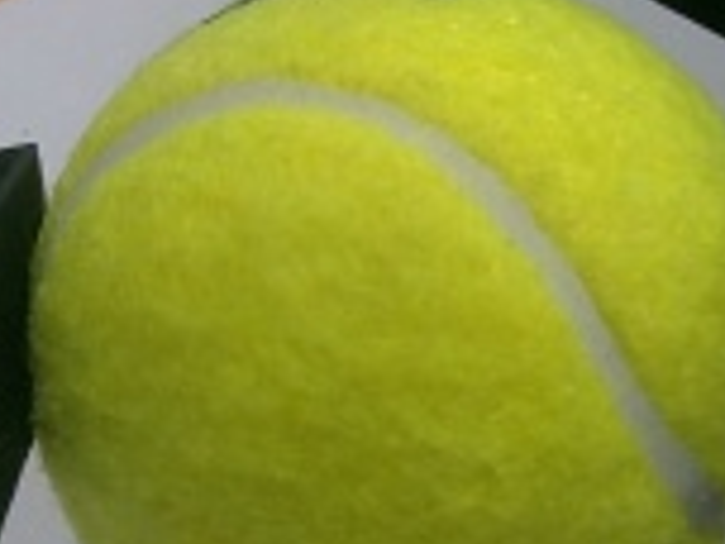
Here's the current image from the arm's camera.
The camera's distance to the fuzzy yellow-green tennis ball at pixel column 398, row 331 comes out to 0.078 m.
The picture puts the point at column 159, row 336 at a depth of 0.084 m.
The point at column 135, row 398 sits 0.086 m from the camera.
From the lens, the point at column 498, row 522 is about 0.080 m away.
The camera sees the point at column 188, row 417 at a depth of 0.084 m.
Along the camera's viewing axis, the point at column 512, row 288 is 0.078 m out.
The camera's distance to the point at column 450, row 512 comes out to 0.080 m.
